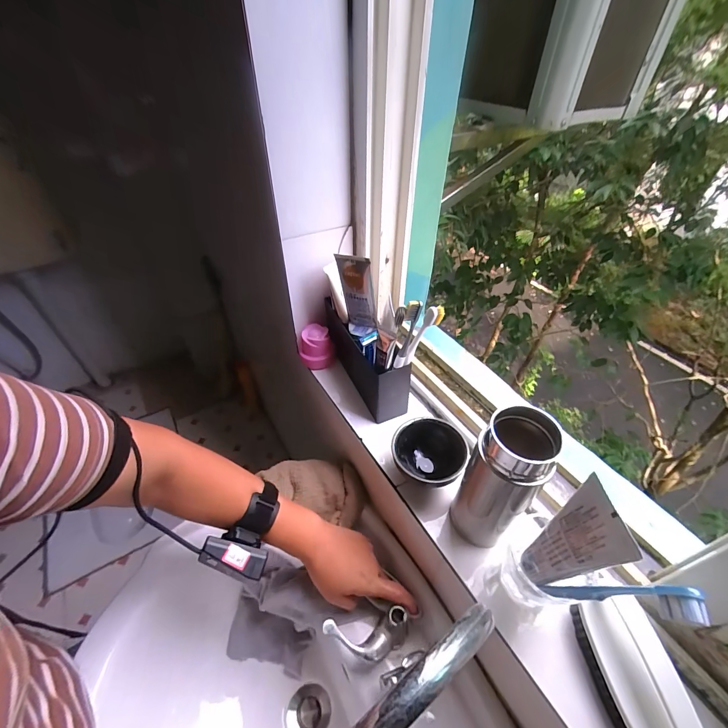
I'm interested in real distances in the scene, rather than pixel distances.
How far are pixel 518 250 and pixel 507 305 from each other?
35.3 centimetres

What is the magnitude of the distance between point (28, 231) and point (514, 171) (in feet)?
6.795

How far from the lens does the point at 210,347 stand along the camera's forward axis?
1.406m

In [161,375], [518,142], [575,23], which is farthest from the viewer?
[161,375]

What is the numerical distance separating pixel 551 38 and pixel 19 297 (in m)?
1.529

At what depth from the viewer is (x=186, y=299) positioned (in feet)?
4.249

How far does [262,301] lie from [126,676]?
101.3 centimetres

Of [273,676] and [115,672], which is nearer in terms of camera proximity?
[115,672]

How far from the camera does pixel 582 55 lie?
0.543 meters

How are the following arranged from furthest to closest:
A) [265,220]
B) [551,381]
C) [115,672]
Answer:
1. [551,381]
2. [265,220]
3. [115,672]

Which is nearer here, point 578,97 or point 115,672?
point 115,672

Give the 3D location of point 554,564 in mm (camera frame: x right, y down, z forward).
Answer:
(154, 162, 287)

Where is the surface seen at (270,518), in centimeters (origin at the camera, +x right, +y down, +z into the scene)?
(-10.7, 17.7, 40.5)

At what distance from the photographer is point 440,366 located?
1.899 ft

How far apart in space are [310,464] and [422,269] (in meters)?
0.393

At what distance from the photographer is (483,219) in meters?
2.095

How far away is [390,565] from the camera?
1.618ft

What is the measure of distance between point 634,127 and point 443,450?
73.12 inches

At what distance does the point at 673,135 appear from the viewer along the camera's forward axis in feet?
4.525

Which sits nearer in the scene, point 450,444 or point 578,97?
point 450,444

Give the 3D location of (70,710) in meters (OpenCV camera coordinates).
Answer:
(-0.288, 0.339, 0.348)

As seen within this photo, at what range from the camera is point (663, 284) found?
1.670 m

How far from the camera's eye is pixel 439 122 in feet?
1.704
